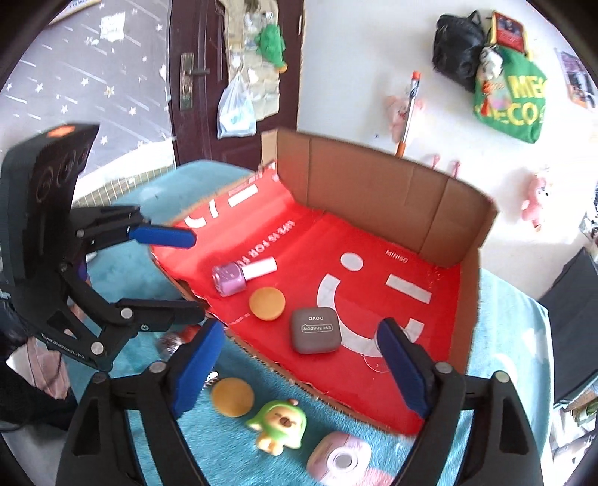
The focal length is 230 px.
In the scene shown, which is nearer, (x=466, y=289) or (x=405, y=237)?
(x=466, y=289)

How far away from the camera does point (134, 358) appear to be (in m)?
0.187

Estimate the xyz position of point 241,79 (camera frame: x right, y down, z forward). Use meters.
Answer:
(-0.263, -0.816, 0.773)

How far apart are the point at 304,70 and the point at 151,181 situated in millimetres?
1122

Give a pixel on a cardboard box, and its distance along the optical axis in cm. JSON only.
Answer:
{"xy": [378, 176], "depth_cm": 29.4}

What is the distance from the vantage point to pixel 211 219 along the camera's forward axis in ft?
1.035

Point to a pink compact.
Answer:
(338,462)

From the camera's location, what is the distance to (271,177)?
38.8cm

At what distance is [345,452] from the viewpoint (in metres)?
0.126

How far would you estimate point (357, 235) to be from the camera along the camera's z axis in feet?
1.148

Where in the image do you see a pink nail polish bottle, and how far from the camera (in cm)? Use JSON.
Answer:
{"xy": [239, 277], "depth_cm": 25.3}

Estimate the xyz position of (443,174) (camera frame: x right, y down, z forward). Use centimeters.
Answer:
(18.3, -10.8, 23.5)

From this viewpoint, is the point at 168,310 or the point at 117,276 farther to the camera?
the point at 117,276

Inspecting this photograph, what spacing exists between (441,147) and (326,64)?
0.764 m

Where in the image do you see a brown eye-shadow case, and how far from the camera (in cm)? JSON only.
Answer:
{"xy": [316, 330], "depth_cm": 21.2}

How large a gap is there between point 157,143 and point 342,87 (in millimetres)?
953

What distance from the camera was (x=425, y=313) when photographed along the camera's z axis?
248mm

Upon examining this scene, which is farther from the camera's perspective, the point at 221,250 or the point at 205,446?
the point at 221,250

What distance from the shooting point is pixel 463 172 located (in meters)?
0.813

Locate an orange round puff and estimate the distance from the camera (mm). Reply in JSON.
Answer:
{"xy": [266, 304], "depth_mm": 231}

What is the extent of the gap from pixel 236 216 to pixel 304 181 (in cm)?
12.9

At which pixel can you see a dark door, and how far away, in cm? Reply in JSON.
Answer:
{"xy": [209, 75], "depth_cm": 68.4}

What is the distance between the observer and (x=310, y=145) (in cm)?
32.6
